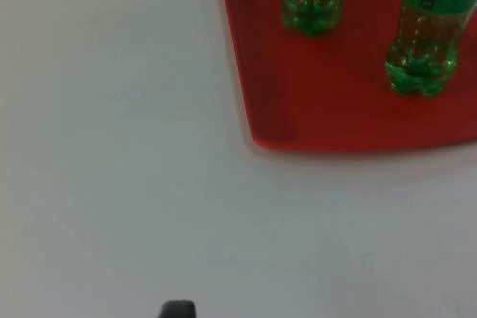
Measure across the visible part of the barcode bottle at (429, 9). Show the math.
Actual size ≈ 5.7 cm
Edge pixels: (400, 2), (468, 19)
Size in the image = √((468 - 400)² + (19 - 2)²) = 70 px
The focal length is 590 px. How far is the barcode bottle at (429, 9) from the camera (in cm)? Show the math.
Depth = focal length × actual size / size in the image = 590 × 5.7 / 70 = 48.0 cm
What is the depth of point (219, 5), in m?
0.675
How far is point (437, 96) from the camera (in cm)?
55.3
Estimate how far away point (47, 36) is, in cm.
65.9
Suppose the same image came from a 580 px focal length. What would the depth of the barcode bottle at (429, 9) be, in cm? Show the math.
Depth = focal length × actual size / size in the image = 580 × 5.7 / 70 = 47.2 cm
